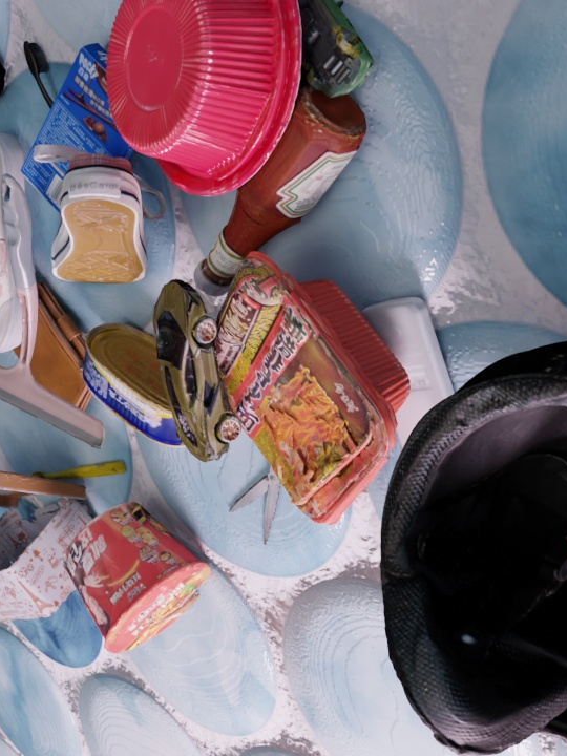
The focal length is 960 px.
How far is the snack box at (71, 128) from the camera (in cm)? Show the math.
Edges: (95, 43), (57, 208)
True span across the line of sight ≈ 15.5 cm
Apparent span = √((95 - 57)² + (208 - 43)²) = 169 px
Distance from the camera = focal length · true span / apparent span = 960 · 15.5 / 169 = 88.0 cm
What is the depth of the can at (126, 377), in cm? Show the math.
Edges: (117, 322), (146, 437)
True span across the line of sight ≈ 11.5 cm
Apparent span = √((146 - 117)² + (437 - 322)²) = 119 px
Distance from the camera = focal length · true span / apparent span = 960 · 11.5 / 119 = 92.8 cm
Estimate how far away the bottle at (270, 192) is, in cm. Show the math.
Edges: (345, 94), (215, 297)
True span across the line of sight ≈ 18.8 cm
Apparent span = √((345 - 215)² + (297 - 94)²) = 241 px
Distance from the camera = focal length · true span / apparent span = 960 · 18.8 / 241 = 74.9 cm
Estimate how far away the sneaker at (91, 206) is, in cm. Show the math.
Edges: (100, 154), (100, 284)
True span across the line of sight ≈ 11.4 cm
Apparent span = 284 - 154 = 130 px
Distance from the camera = focal length · true span / apparent span = 960 · 11.4 / 130 = 84.2 cm
